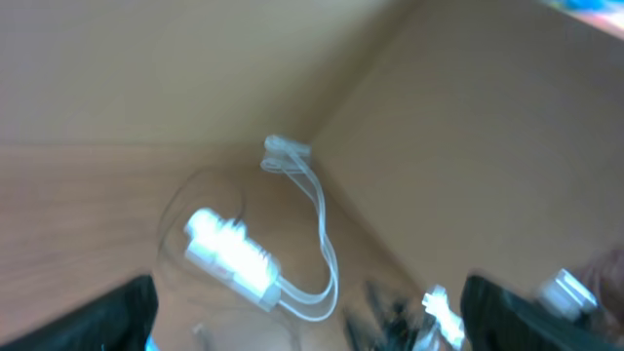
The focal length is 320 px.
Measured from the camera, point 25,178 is 499 mm away.
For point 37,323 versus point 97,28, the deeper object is point 97,28.
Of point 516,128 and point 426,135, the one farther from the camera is point 426,135.
